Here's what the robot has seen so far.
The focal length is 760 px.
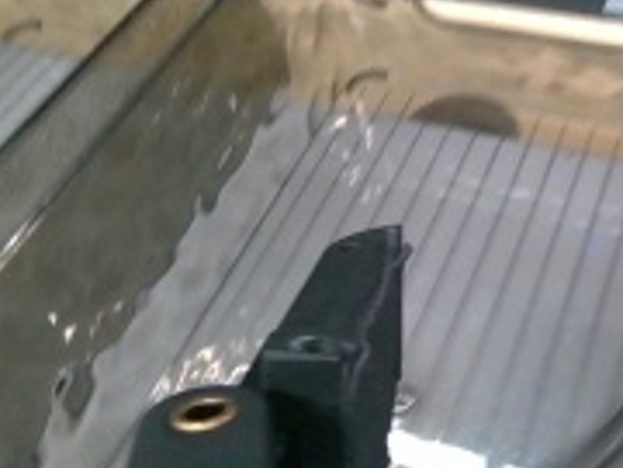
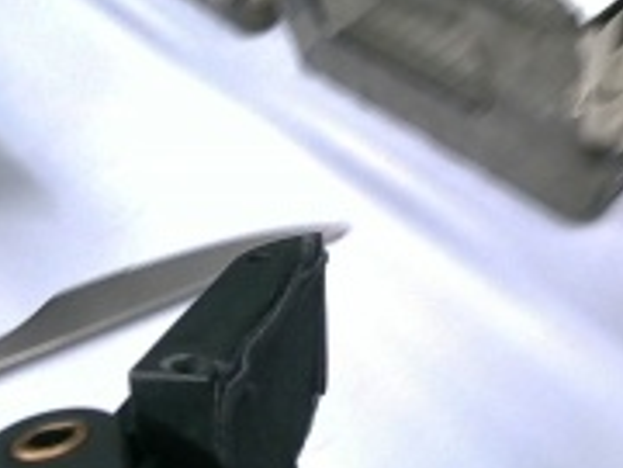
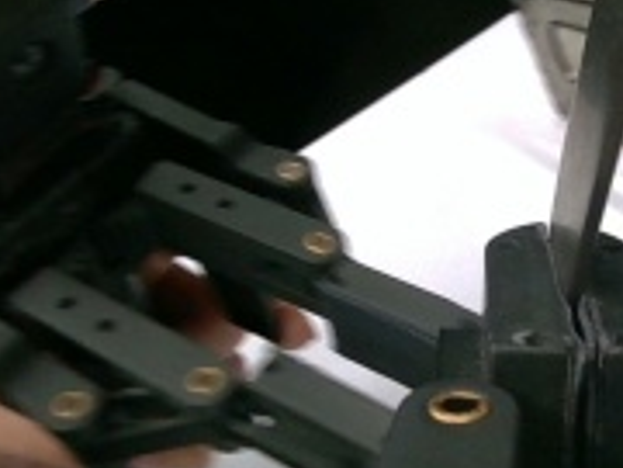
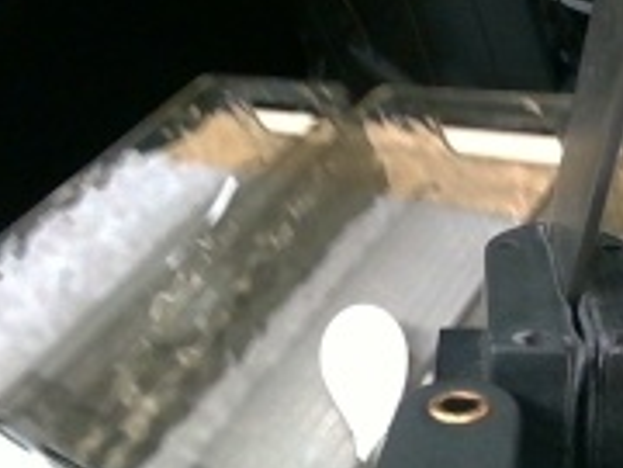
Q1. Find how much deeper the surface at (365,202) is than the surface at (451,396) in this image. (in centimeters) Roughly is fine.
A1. about 41 centimetres

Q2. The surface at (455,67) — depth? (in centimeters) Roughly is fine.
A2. about 162 centimetres

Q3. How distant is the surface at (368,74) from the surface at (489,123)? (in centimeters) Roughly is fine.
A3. about 126 centimetres

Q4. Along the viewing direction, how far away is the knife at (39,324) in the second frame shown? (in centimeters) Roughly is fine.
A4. about 26 centimetres

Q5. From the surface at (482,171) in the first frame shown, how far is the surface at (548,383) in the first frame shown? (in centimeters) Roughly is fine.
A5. about 8 centimetres

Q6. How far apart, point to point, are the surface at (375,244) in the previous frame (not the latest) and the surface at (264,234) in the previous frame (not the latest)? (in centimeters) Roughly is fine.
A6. about 22 centimetres

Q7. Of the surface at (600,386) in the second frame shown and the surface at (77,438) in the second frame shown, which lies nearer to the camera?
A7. the surface at (77,438) in the second frame shown

